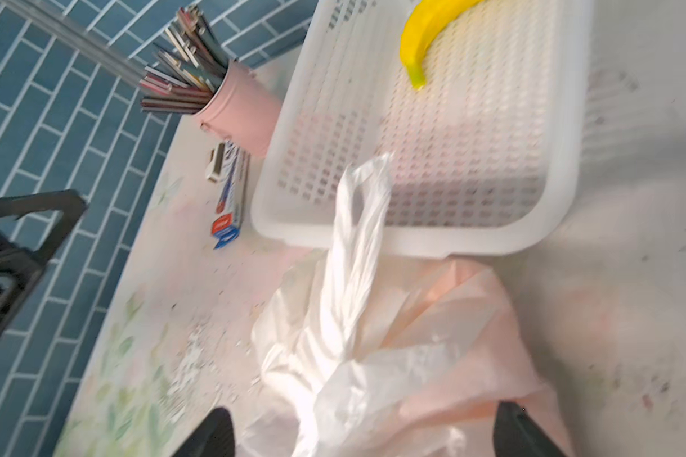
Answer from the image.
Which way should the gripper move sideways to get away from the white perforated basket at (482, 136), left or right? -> left
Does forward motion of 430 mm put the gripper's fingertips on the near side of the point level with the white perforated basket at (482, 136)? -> no
